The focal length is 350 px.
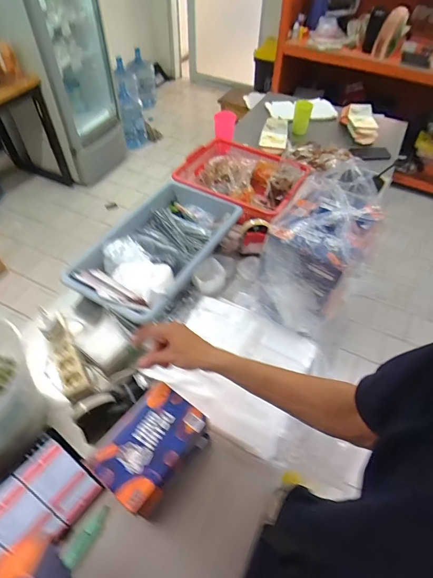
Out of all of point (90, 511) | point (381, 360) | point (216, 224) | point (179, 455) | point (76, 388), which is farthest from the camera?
point (381, 360)

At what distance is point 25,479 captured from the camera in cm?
60.3

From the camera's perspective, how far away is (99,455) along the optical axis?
1.832 ft

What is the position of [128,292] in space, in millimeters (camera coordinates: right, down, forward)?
(-215, 8, 855)

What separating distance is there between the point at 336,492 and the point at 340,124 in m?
1.62

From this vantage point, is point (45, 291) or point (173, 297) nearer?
point (173, 297)

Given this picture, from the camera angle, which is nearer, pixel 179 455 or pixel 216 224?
pixel 179 455

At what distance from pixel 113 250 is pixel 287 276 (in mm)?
476

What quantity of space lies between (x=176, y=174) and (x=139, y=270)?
43.8 centimetres

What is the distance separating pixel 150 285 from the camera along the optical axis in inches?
35.10

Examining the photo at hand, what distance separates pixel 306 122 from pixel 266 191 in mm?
658

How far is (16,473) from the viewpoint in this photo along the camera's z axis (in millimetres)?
600

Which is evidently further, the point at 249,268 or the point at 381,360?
the point at 381,360

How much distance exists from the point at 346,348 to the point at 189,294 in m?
1.24

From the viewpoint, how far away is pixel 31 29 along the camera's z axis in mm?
2168

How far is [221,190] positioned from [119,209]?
1.73 m

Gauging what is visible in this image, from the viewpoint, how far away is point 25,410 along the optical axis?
26.27 inches

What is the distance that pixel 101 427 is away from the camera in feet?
2.35

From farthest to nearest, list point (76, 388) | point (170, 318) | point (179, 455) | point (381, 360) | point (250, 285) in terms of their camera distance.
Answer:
point (381, 360), point (250, 285), point (170, 318), point (76, 388), point (179, 455)

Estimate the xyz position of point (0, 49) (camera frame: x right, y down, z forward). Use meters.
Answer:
(-1.330, -1.472, 2.162)

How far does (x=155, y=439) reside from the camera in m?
0.57

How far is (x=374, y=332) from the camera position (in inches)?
76.10

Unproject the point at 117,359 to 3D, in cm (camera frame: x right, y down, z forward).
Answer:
(-21.4, 15.1, 75.4)
